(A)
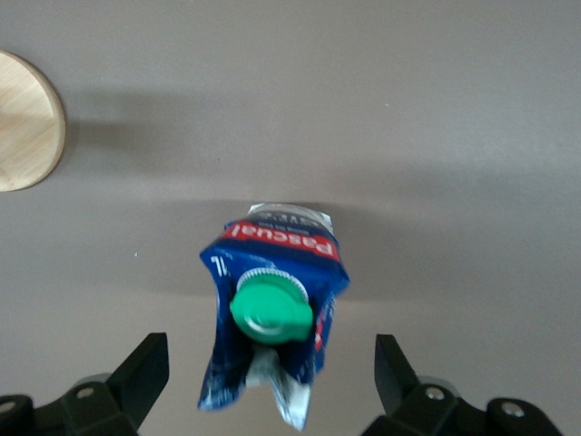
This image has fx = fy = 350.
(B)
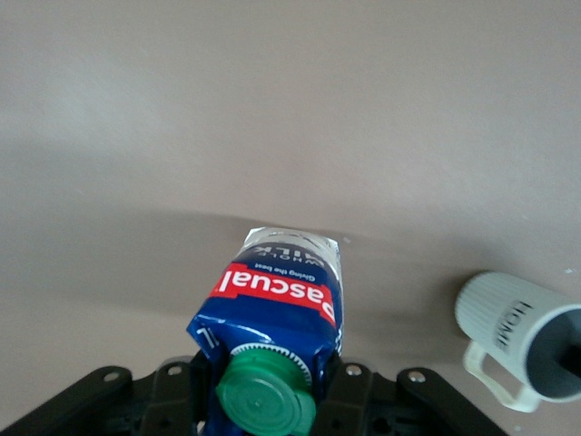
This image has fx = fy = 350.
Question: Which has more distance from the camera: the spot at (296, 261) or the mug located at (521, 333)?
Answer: Looks like the mug located at (521, 333).

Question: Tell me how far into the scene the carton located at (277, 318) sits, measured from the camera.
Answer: The carton located at (277, 318) sits about 0.132 meters away.

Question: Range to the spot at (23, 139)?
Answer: 0.317 meters or so.

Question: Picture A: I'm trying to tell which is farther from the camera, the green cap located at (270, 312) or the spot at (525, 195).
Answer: Farther: the spot at (525, 195)

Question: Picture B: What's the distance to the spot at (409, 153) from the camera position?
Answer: The spot at (409, 153) sits about 0.338 meters away.

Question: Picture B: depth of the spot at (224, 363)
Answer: Close to 0.132 meters.

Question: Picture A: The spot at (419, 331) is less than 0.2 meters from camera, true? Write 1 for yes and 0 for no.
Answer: 0

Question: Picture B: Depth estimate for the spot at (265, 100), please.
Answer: Maybe 0.323 meters.

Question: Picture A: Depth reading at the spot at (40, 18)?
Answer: That's 0.304 meters.

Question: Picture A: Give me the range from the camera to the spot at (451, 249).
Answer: Maybe 0.342 meters.

